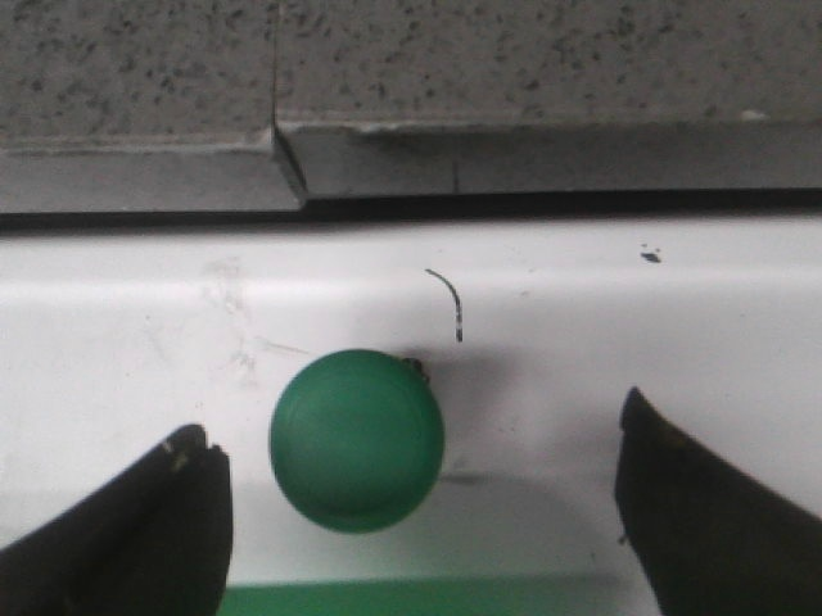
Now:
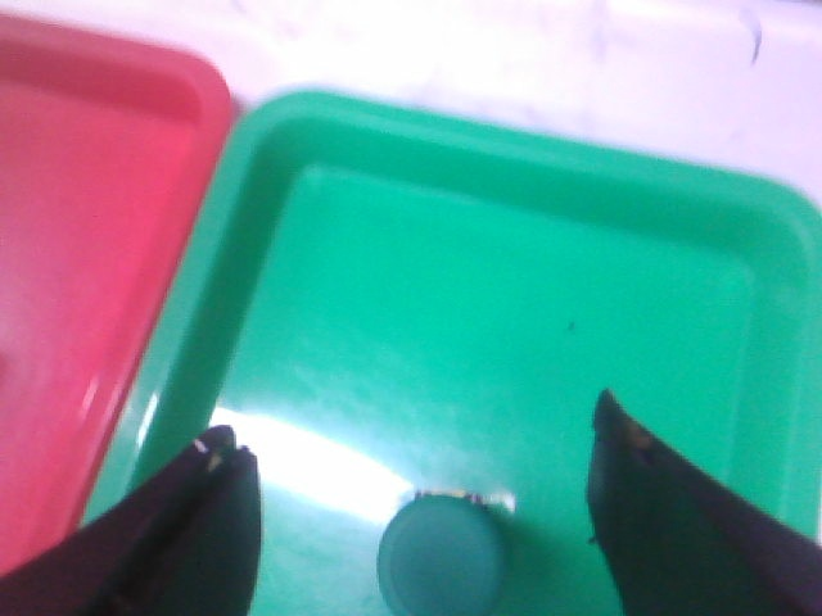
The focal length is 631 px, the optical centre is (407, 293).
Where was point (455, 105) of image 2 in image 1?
[50, 489]
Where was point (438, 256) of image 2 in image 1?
out of view
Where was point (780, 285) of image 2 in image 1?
out of view
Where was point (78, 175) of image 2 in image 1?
out of view
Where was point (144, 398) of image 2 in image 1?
out of view
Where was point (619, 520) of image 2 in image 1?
on the gripper
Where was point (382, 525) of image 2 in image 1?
out of view
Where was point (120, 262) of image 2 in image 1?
out of view
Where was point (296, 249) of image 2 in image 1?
out of view
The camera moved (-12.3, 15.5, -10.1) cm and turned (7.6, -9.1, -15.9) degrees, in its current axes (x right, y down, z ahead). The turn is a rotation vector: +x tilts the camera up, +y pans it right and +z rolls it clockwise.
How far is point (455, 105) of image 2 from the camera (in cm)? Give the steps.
Same point in image 1: (50, 489)
Lens distortion: small
Without the rotation = (50, 489) rotated by (-7.6, 9.1, 15.9) degrees = (112, 474)
Disparity in y = 474 - 105 = 369 px
Pixels from centre = 474 - 293 = 181 px
Depth = (focal length · move down - pixels from centre · move ahead) / disparity = (631 · 15.5 - 181 · (-10.1)) / 369 = (9780.5 - (-1828.1)) / 369 = 11608.6 / 369 = 31.5 cm
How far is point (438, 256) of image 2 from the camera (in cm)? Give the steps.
Same point in image 1: out of view, so can't triangulate
Depth by eye ≈ 28.9 cm
